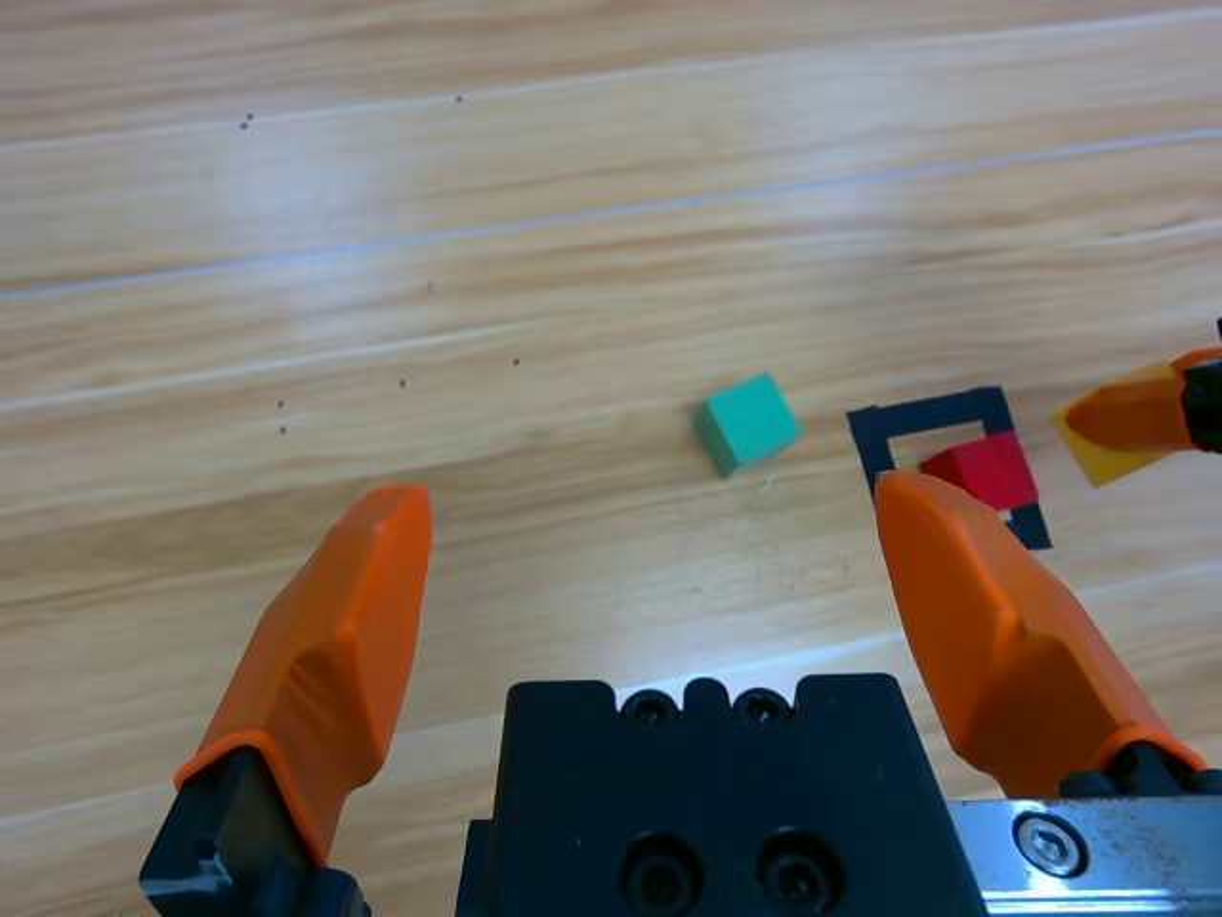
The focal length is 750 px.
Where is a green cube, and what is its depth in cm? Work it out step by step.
Location: (745, 425)
Edge pixels: (706, 444), (786, 404)
Size in the image = sqrt((786 - 706)^2 + (444 - 404)^2) = 89 px
Physical size: about 4.9 cm
Distance from the camera = focal length * physical size / size in the image = 750 * 4.9 / 89 = 41.3 cm
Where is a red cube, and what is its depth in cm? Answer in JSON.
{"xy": [990, 469], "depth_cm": 41.5}
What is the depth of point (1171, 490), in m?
0.46
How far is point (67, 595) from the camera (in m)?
0.40
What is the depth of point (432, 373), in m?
0.44
